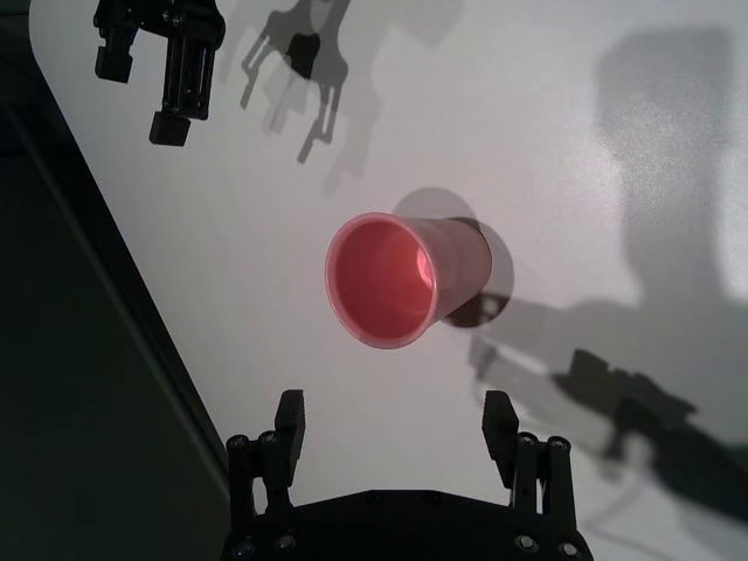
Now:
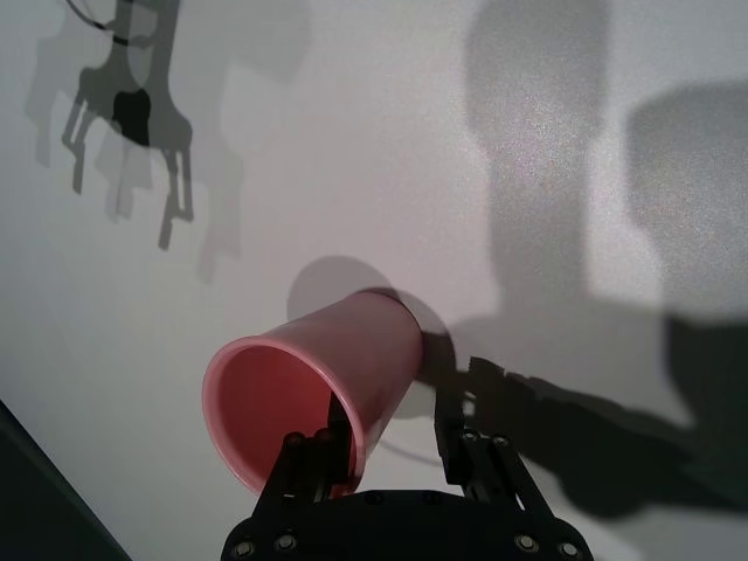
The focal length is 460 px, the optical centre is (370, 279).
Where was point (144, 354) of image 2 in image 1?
[262, 245]
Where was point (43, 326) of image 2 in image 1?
[187, 211]
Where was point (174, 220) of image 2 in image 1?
[315, 140]
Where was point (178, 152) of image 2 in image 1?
[332, 87]
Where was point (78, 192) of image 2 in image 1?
[244, 107]
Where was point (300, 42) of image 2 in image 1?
[450, 16]
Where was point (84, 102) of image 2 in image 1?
[267, 37]
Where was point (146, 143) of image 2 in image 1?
[308, 76]
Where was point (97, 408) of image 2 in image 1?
[212, 284]
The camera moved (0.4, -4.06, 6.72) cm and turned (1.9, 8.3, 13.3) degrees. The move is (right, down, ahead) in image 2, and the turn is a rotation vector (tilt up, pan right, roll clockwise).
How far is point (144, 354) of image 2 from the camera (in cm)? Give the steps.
Same point in image 1: (262, 245)
Lens distortion: small
Corrected for the turn = (262, 245) rotated by (-1.9, -8.3, -13.3) degrees = (186, 294)
Disparity in y = 294 - 354 = -60 px
Pixels from centre = 294 - 279 = 15 px
Depth = (focal length * move down - pixels from centre * move ahead) / disparity = (460 * (-4.06) - 15 * 6.72) / (-60) = (-1867.6 - 100.8) / (-60) = -1968.4 / (-60) = 32.8 cm
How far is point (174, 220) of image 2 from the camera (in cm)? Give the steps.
Same point in image 1: (315, 140)
Lens distortion: small
Corrected for the turn = (315, 140) rotated by (-1.9, -8.3, -13.3) degrees = (217, 177)
Disparity in x = 217 - 174 = 43 px
Pixels from centre = 217 - 370 = -153 px
Depth = (focal length * move right - pixels from centre * move ahead) / disparity = (460 * 0.4 - (-153) * 6.72) / 43 = (184 - (-1028.16)) / 43 = 1212.16 / 43 = 28.2 cm
